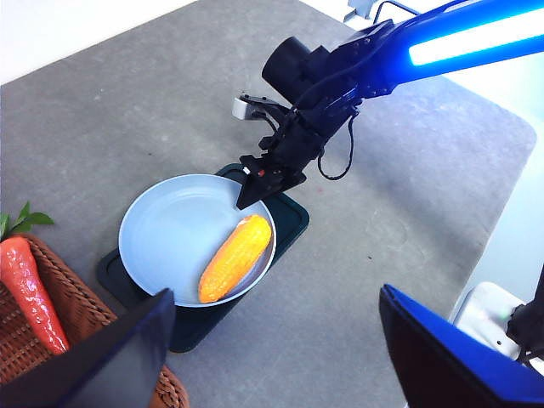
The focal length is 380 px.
The distance separating the wicker basket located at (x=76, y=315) from the fingertips is 380 mm.
For alignment with the red-orange carrot, the direction of travel is left.
The remaining forward travel before the fingers are even with the corn is 327 mm.
The camera sees the red-orange carrot at a depth of 408 mm.
Laterally, the light-blue plate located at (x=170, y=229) lies away from the gripper tips by 152 mm left.
